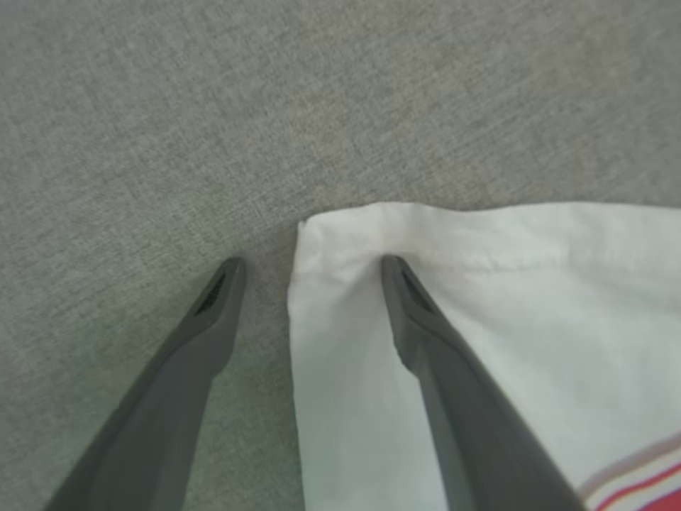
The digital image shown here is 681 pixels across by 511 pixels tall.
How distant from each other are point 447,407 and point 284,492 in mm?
65

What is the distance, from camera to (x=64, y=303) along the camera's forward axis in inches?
3.39

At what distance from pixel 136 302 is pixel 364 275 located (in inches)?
2.45

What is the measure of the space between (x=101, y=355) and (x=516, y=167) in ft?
0.401

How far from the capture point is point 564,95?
93 mm

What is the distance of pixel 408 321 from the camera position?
80 millimetres

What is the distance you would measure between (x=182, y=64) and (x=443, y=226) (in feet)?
0.259

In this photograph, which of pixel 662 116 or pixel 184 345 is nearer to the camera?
pixel 184 345

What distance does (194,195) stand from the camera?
0.086 metres

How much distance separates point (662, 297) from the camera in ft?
0.331

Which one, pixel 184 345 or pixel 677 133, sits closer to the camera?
pixel 184 345

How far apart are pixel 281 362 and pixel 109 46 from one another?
3.75 inches

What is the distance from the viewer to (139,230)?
86 mm

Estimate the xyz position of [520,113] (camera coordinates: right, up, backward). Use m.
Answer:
(0.046, 0.037, -0.093)

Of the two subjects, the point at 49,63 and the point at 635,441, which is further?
the point at 635,441

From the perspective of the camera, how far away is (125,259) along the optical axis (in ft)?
0.283

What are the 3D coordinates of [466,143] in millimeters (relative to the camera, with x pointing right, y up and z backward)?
(32, 29, -92)

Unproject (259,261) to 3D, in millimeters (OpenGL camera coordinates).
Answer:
(-21, -2, -90)

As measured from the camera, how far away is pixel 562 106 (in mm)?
94

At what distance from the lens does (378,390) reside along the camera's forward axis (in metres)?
0.099

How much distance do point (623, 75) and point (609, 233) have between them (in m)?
0.042
